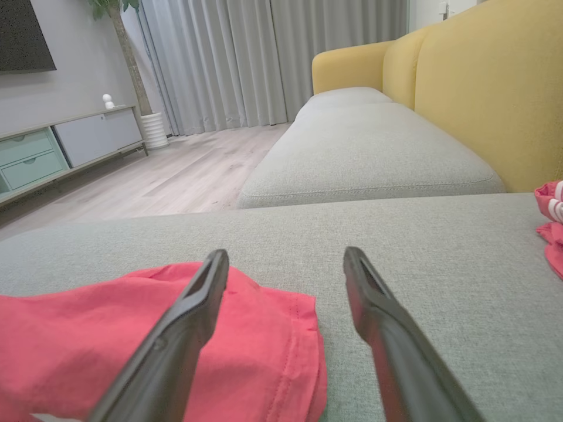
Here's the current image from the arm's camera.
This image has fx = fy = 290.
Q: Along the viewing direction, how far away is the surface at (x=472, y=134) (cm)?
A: The camera sees the surface at (x=472, y=134) at a depth of 76.0 cm.
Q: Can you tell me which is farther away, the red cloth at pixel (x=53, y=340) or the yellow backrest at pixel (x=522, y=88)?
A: For the red cloth at pixel (x=53, y=340) versus the yellow backrest at pixel (x=522, y=88), the deeper object is the yellow backrest.
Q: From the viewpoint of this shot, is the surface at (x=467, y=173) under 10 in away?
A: No.
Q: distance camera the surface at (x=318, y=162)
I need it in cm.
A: The surface at (x=318, y=162) is at a depth of 68.9 cm.
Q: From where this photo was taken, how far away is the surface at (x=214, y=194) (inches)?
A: Looking through the camera, the surface at (x=214, y=194) is about 67.2 in away.
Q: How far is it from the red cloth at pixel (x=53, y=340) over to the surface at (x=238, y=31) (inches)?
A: The Euclidean distance from the red cloth at pixel (x=53, y=340) to the surface at (x=238, y=31) measures 156.8 in.
